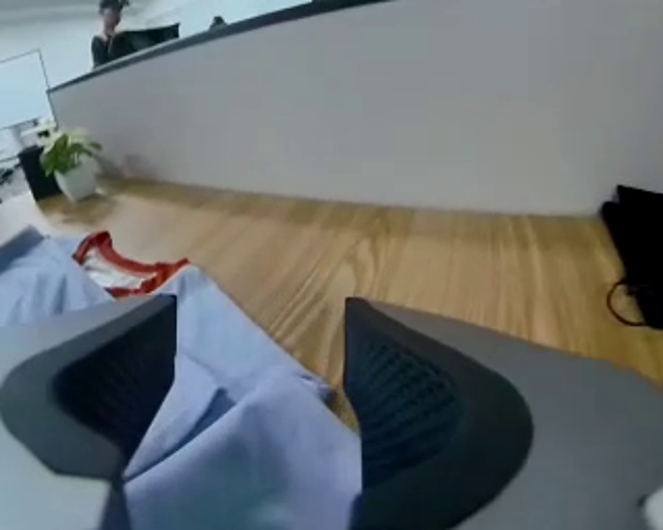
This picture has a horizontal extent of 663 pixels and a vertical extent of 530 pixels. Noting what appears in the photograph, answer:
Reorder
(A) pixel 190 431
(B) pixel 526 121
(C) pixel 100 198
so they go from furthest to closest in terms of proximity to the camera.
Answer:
(C) pixel 100 198 > (B) pixel 526 121 > (A) pixel 190 431

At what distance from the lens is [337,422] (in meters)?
0.20

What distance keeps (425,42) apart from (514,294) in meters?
0.24

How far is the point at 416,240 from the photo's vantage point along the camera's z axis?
0.34m

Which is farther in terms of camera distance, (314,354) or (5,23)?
(5,23)

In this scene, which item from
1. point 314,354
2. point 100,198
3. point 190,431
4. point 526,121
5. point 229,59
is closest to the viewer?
point 190,431

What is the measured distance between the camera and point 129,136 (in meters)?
0.50

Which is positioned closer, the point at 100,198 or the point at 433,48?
the point at 433,48

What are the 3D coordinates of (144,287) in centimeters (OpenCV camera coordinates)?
(-18.4, 3.3, 29.2)

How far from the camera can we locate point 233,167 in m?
0.45

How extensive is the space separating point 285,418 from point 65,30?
6.79m

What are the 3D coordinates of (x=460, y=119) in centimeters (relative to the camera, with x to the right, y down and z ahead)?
(14.1, -14.1, 30.4)

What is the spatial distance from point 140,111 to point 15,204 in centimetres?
41.8

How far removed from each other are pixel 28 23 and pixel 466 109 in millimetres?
6591

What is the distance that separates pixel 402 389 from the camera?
86 mm

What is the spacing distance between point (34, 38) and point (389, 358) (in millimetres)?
6625

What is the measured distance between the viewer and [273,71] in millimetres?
330

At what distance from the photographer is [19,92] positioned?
231.3 cm

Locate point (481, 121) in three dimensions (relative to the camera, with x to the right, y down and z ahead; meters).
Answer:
(0.162, -0.136, 0.299)

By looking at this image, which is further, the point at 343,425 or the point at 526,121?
the point at 526,121

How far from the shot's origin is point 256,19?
0.29 meters

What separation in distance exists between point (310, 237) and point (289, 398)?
7.63 inches

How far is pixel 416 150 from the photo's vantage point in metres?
0.34
